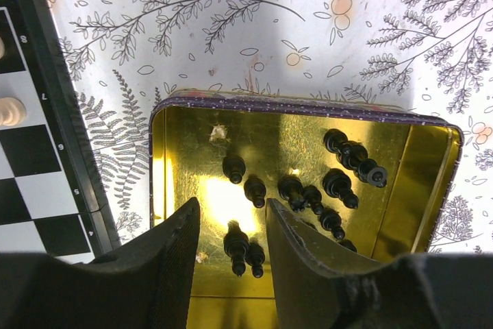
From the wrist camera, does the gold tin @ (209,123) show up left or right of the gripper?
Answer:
left
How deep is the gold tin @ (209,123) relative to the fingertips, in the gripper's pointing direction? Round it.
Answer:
about 7 centimetres
